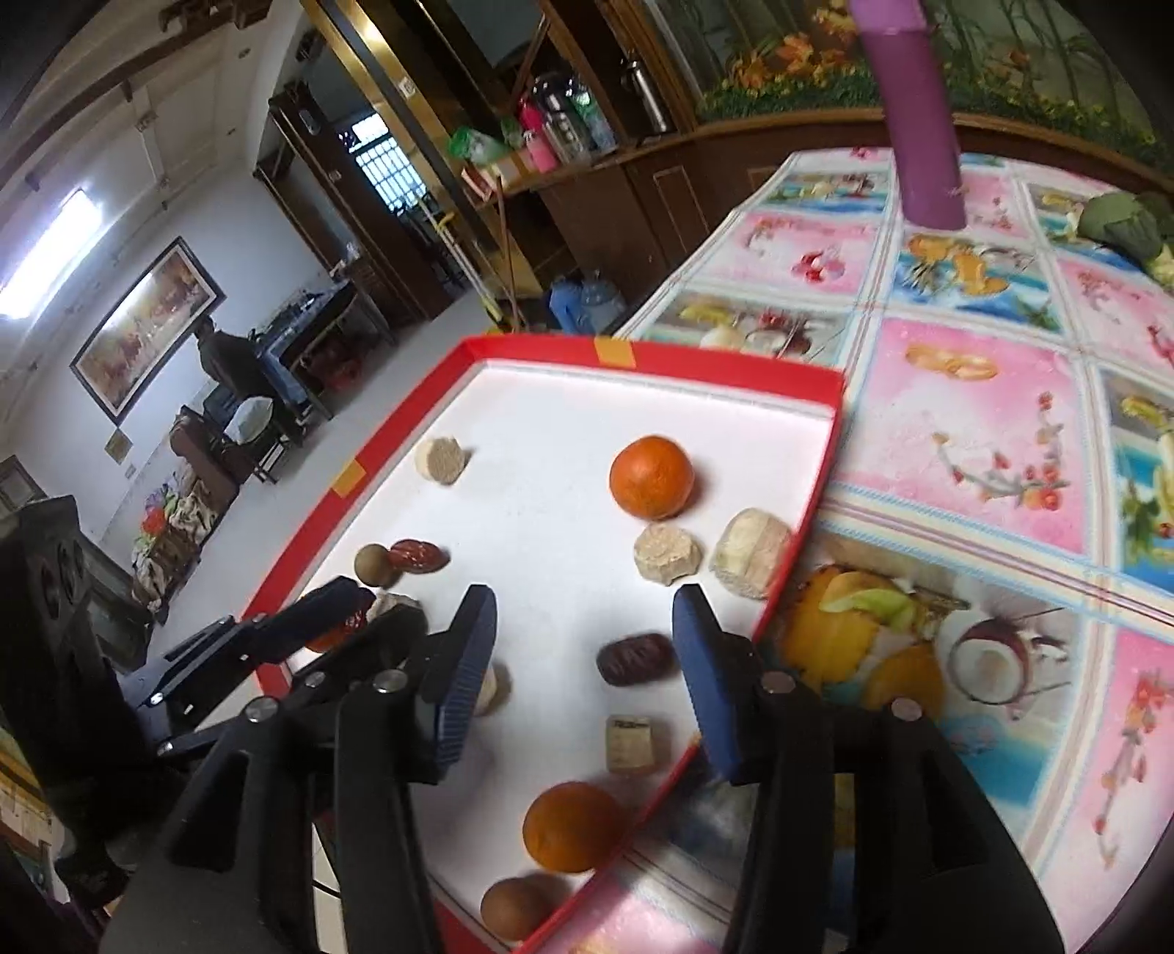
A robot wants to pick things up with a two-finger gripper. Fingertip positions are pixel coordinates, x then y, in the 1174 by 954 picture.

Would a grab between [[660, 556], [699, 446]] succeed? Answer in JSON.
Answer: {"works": true}

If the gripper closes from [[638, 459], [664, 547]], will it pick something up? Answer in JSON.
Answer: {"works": true}

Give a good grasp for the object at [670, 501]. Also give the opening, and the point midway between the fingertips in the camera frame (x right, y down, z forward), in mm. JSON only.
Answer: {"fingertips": [[569, 518], [744, 459]], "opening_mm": 78, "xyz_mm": [30, 2, 184]}

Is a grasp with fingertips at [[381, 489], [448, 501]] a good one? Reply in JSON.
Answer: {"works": false, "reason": "slips"}

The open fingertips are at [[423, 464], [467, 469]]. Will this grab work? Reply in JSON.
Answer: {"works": true}

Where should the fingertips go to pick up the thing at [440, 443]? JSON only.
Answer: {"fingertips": [[409, 465], [487, 465]]}

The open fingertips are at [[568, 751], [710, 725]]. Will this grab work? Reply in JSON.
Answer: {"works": true}

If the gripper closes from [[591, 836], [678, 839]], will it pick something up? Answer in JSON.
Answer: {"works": false, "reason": "misses"}

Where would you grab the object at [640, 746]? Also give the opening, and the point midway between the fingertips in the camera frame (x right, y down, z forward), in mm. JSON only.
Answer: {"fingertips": [[585, 751], [696, 744]], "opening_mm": 37, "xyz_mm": [18, 84, 125]}

